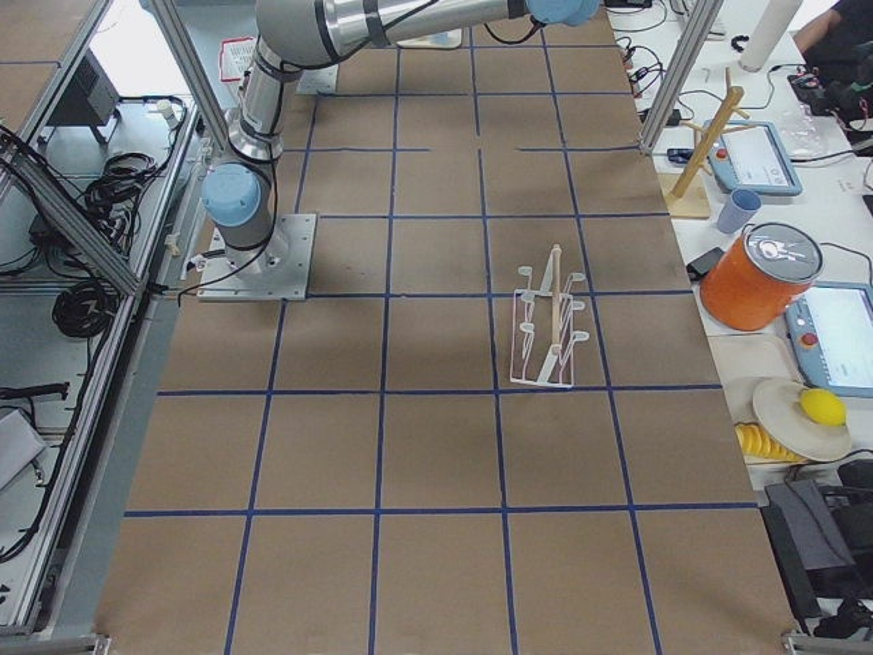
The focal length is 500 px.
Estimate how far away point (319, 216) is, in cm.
129.5
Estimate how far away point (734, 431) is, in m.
1.02
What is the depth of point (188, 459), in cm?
99.6
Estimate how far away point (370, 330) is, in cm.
113.4
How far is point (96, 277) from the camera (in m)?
1.92
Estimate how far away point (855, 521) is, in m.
0.90
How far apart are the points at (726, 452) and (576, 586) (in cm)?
40.0
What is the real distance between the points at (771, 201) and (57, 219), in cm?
214.4
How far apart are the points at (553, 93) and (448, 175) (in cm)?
47.2
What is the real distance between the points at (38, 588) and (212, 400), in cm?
104.0
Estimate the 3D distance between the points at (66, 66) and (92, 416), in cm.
114.6
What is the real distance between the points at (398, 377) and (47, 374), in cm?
148.7
